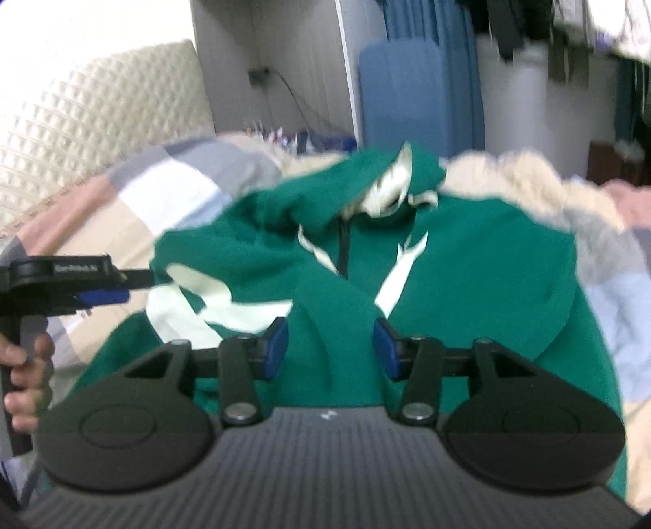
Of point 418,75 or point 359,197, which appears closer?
point 359,197

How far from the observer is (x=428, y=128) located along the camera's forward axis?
1224mm

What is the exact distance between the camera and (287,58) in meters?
1.262

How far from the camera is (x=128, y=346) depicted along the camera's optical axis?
262mm

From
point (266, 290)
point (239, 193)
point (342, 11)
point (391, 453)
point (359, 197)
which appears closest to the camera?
point (391, 453)

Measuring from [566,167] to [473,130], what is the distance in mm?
838

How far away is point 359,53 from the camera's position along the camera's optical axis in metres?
1.264

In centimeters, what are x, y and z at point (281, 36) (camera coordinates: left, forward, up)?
(24.4, 119.5, 108.9)

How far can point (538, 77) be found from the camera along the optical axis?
1.465 meters

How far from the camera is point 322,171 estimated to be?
0.508 meters

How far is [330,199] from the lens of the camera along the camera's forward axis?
438mm

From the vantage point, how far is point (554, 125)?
160.5cm

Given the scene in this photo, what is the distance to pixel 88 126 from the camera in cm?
61.5

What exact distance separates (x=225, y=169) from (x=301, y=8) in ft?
3.479

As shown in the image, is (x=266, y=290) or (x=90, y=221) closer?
(x=266, y=290)

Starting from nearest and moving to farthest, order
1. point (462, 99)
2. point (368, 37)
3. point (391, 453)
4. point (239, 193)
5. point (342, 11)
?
point (391, 453), point (239, 193), point (342, 11), point (368, 37), point (462, 99)

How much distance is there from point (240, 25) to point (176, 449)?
64.92 inches

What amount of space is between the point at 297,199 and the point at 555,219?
420 millimetres

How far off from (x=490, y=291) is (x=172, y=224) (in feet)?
1.880

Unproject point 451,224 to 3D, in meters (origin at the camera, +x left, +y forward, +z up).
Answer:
(-0.146, 0.342, 0.037)

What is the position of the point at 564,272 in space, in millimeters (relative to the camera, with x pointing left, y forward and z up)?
(-222, 221, -17)

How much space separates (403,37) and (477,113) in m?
0.761

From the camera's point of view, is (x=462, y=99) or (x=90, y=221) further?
(x=462, y=99)
